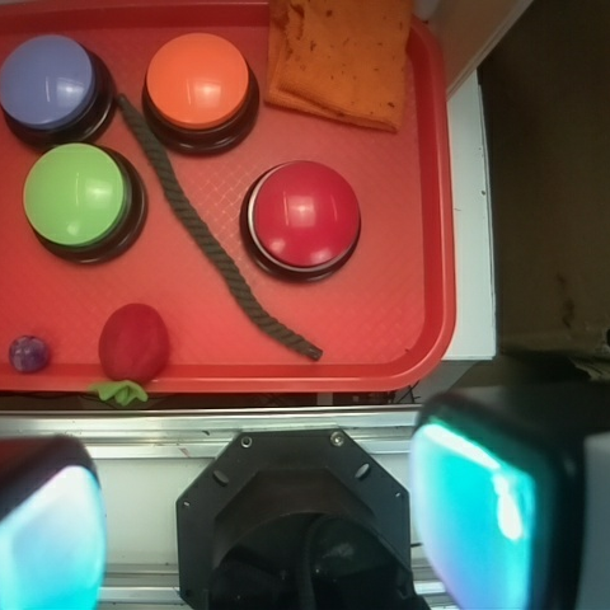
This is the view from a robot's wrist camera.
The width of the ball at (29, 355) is 25 mm.
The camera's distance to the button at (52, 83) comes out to 286 mm.
